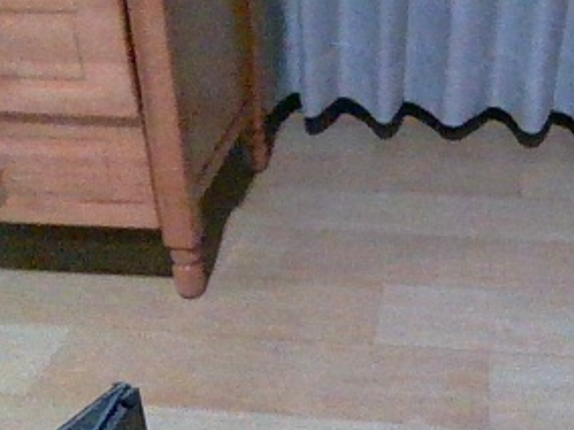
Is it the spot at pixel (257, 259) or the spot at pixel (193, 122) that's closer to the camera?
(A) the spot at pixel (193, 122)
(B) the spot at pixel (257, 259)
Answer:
A
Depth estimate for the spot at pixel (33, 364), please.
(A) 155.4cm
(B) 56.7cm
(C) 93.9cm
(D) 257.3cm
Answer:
C
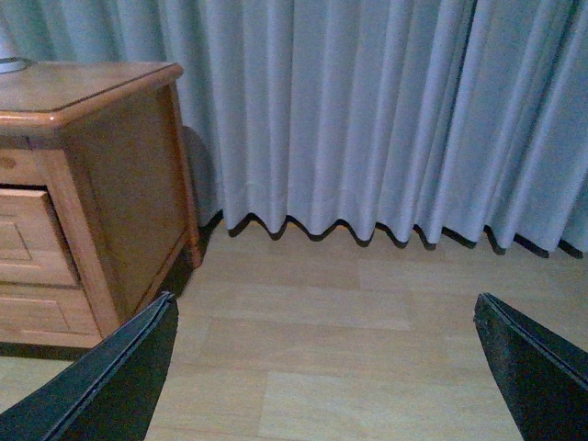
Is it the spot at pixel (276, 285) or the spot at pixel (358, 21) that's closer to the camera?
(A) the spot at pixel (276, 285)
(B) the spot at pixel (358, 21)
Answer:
B
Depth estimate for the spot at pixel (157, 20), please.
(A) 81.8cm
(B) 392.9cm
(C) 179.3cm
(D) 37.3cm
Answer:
A
